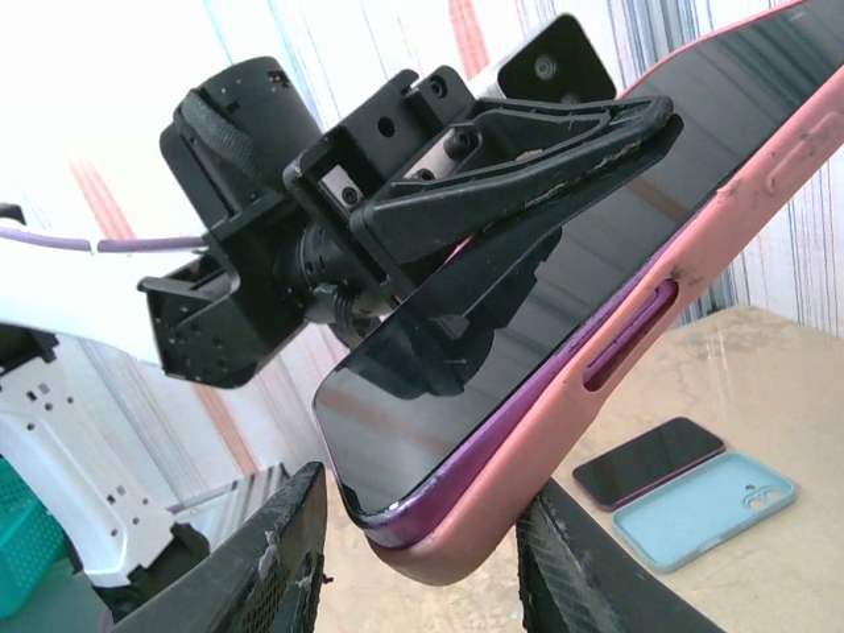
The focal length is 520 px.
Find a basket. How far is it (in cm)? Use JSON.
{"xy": [30, 533], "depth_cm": 72.0}
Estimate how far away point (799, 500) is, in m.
0.448
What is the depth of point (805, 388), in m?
0.569
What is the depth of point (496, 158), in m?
0.166
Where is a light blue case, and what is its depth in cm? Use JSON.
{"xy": [725, 495], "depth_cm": 47.2}
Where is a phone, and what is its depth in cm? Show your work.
Position in the image: (620, 475)
Endpoints: (587, 493), (704, 430)
Size in pixels = sqrt((704 - 587)^2 + (493 - 430)^2) = 133 px
Actual size: about 14.6 cm
Distance = focal length * actual size / size in pixels = 520 * 14.6 / 133 = 57.1 cm
